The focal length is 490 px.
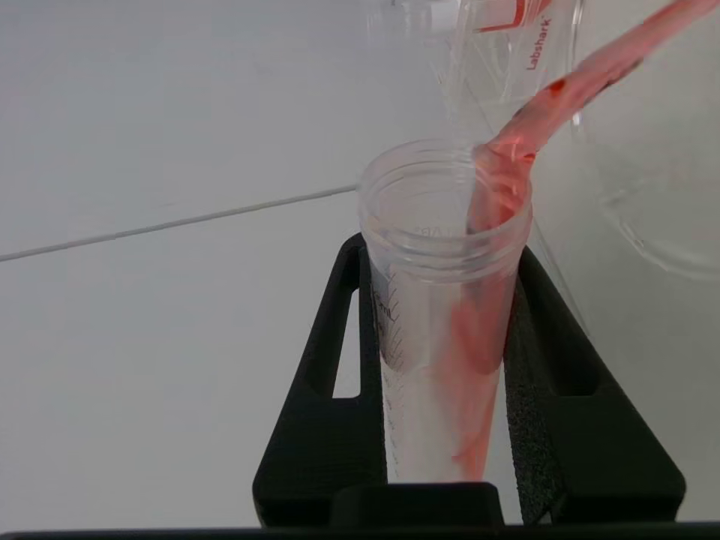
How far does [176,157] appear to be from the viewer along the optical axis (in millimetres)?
420

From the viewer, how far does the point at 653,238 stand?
27.6 cm

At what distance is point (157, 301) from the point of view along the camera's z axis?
0.361m

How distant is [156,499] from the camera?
305 mm

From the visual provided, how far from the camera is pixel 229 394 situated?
331mm

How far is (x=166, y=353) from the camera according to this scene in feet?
1.128

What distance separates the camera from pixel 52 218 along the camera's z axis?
39.7cm

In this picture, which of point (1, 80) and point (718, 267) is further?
point (1, 80)

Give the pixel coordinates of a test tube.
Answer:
[441,315]

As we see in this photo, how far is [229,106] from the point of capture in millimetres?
447

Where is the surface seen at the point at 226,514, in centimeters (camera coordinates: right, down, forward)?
(-8.0, 14.9, 30.0)

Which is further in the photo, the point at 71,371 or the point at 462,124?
the point at 462,124

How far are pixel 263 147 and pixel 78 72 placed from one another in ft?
0.678

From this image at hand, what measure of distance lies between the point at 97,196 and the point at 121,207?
0.079 ft

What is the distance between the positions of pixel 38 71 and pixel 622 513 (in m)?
0.578

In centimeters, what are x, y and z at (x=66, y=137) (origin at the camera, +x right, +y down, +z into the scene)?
(-25.3, -11.5, 43.6)

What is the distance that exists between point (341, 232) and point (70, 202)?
0.717ft

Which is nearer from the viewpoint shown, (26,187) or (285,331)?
(285,331)
